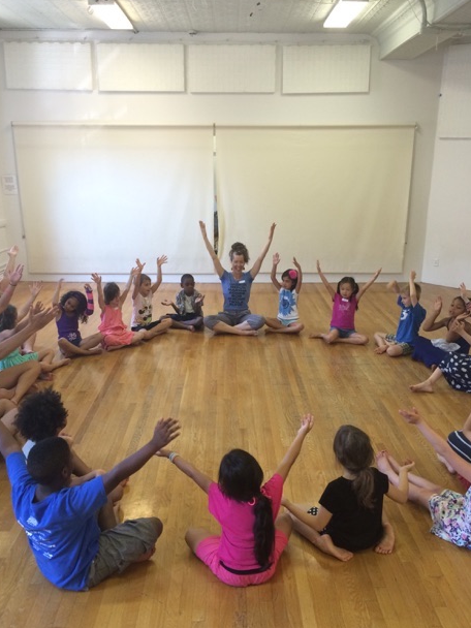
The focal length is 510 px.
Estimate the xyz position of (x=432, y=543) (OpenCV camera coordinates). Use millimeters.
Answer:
(833, 973, 2162)

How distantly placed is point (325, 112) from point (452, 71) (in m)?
1.59

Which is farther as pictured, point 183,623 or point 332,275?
point 332,275

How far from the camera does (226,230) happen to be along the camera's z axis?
697cm

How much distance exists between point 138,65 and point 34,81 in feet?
4.43

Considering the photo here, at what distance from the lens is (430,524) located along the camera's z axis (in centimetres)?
229

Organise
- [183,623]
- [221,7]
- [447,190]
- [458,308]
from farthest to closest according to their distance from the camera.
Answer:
1. [447,190]
2. [221,7]
3. [458,308]
4. [183,623]

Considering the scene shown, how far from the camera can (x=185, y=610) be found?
1.83m

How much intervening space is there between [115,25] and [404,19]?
127 inches

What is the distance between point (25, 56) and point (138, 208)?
89.7 inches

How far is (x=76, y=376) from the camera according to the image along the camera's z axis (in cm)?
393

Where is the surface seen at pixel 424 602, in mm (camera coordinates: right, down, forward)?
(689, 1055, 1865)

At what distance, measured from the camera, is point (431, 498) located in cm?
230

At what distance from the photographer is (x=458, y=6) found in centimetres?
444

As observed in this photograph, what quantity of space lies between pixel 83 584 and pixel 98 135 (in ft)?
19.6

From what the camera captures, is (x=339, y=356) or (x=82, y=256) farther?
(x=82, y=256)

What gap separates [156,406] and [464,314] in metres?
2.24

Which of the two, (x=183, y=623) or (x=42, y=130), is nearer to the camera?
(x=183, y=623)

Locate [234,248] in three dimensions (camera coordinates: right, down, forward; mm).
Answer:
(-5, -635, 4962)

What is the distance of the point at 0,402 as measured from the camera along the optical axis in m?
2.96

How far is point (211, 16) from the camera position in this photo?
5737 mm

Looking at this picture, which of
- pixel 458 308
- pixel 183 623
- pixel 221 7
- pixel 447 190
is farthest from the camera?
pixel 447 190

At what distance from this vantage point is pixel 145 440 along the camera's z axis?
2980mm
